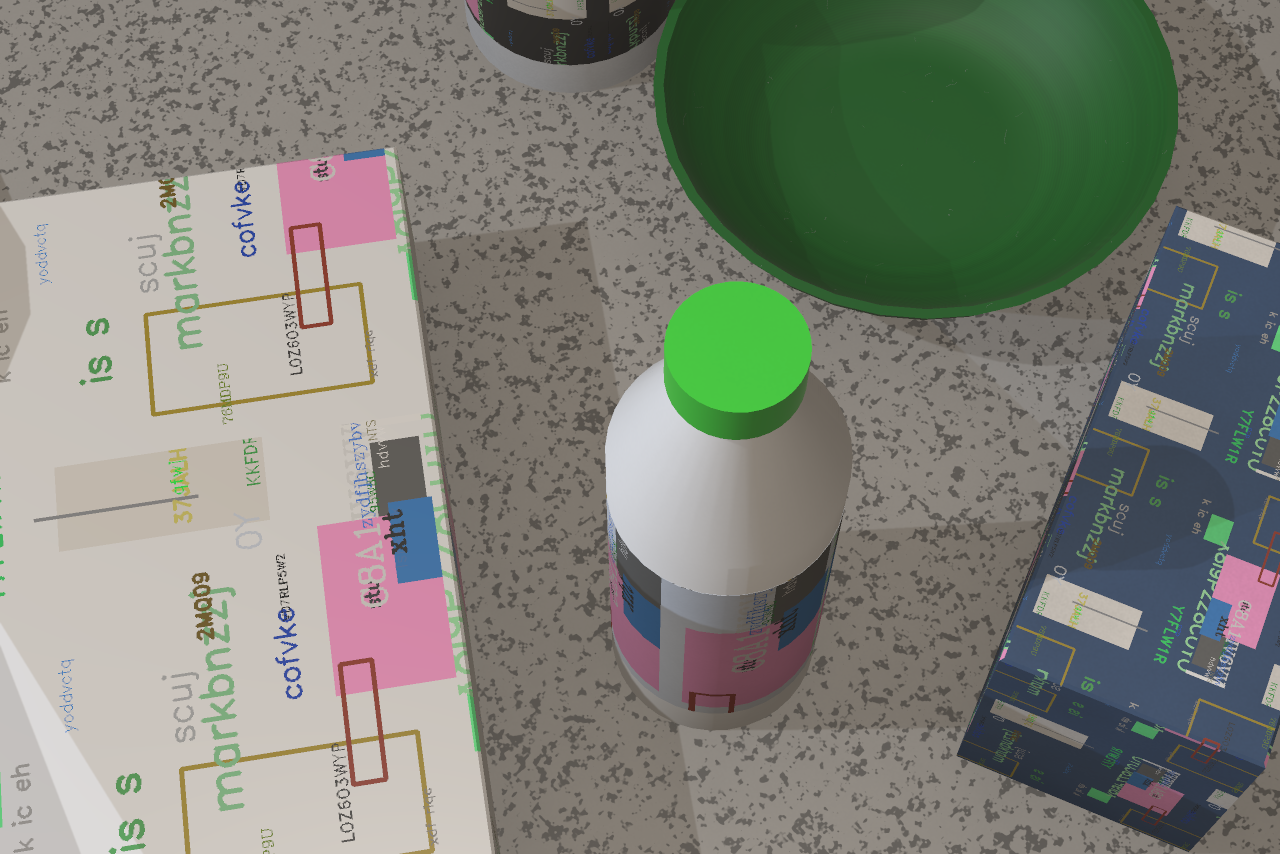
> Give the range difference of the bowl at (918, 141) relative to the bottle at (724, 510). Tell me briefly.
by 19.4 cm
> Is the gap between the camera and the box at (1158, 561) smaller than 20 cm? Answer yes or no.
No
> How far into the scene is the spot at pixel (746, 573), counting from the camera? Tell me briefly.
It's 48.0 cm away.
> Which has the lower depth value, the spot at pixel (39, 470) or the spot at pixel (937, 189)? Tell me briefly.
The spot at pixel (39, 470) is closer.
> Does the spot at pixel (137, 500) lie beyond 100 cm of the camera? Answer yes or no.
No
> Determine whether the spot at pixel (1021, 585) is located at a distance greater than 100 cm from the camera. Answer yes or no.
No
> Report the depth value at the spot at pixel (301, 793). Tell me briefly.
52.2 cm or so.
